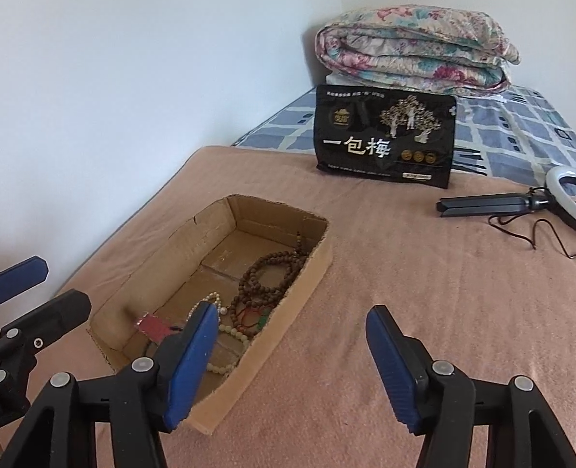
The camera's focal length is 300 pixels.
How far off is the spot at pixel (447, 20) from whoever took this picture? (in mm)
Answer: About 685 millimetres.
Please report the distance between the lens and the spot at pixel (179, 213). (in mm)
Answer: About 501 millimetres.
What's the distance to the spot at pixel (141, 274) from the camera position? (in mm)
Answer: About 324 millimetres.
